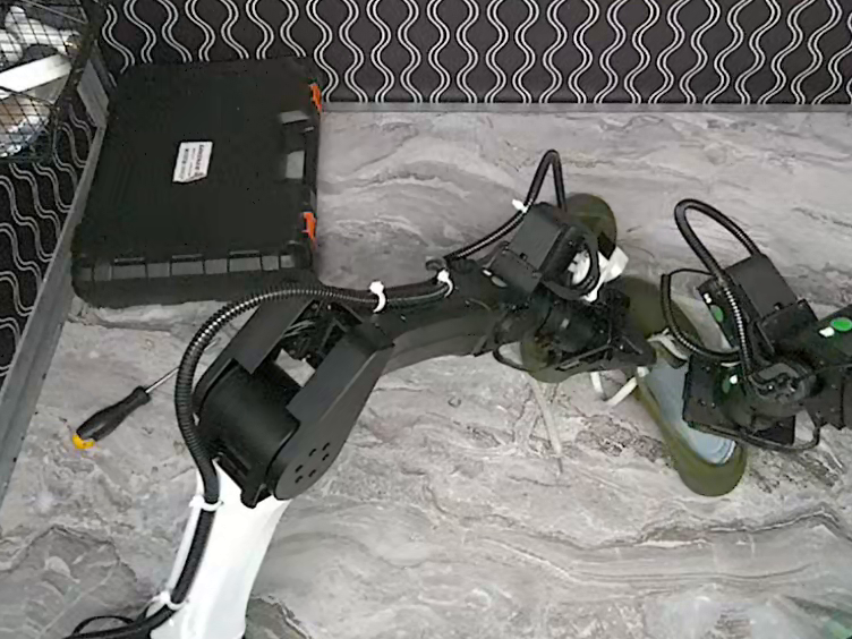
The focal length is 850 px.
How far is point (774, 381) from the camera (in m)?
0.631
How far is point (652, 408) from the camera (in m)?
0.874
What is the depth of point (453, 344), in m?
0.687
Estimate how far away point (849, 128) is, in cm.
121.5
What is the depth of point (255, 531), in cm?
59.2
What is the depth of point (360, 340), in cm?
55.4
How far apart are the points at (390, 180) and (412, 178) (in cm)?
3.1
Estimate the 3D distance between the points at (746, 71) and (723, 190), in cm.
20.1
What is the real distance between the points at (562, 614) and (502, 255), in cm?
35.0
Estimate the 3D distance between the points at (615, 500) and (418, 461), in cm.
21.1
